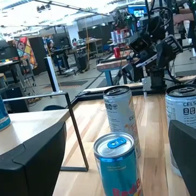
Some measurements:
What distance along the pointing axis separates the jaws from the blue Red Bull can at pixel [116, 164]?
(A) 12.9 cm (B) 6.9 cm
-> (B) 6.9 cm
